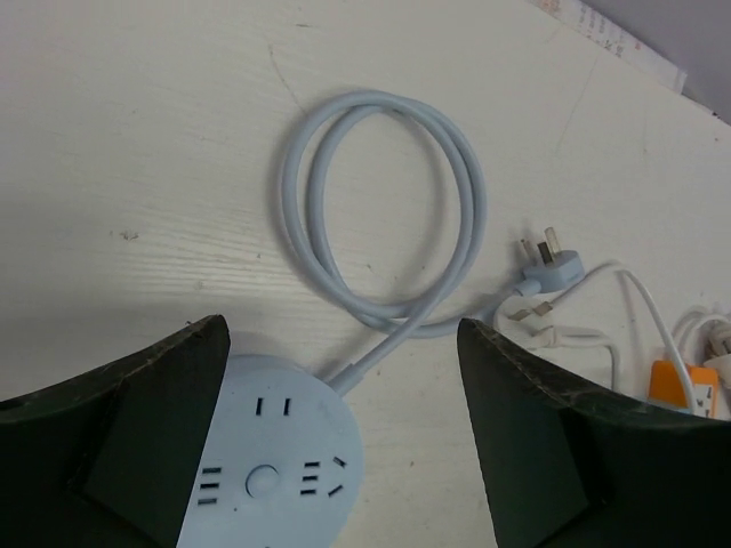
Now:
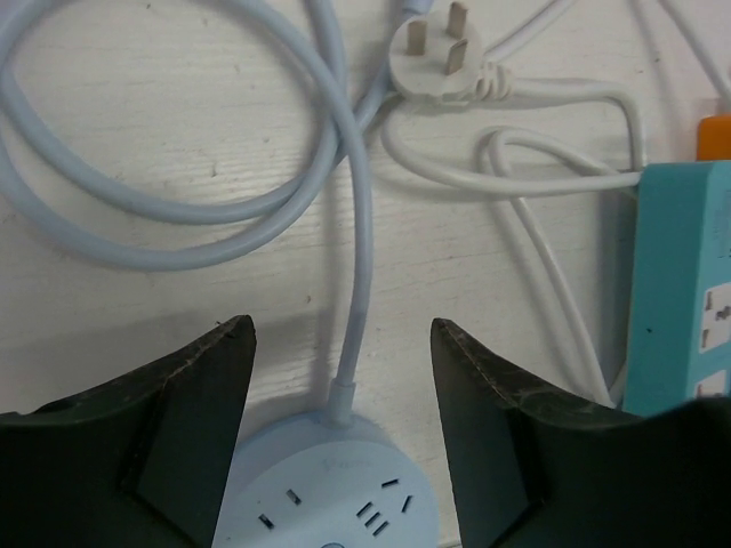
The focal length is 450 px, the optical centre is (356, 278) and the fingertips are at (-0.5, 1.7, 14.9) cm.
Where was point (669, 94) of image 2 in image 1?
[638, 342]
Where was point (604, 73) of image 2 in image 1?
[603, 327]
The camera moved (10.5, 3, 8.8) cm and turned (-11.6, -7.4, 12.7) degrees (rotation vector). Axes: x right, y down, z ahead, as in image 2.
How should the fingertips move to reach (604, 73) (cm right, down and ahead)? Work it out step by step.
Match in image 1: (603, 327)
Lens distortion: small
Without the rotation = (603, 327) rotated by (11.6, 7.4, -12.7) degrees = (683, 168)
Disparity in y = 168 − 73 = 95 px
Pixels from centre = 168 − 278 = -110 px
Depth = (focal length × move down − pixels from centre × move ahead) ÷ disparity = (450 × 3 − (-110) × 8.8) ÷ 95 = (1350 − (-968)) ÷ 95 = 2318 ÷ 95 = 24.4 cm
Right of the camera ≈ 13.6 cm
Down from the camera ≈ -11.3 cm
Offset = (right, down, depth) − fingertips = (13.6, -11.3, 24.4) − (-0.5, 1.7, 14.9) = (14.1, -13.0, 9.5) cm
If I closed now, would that point be between the fingertips? no
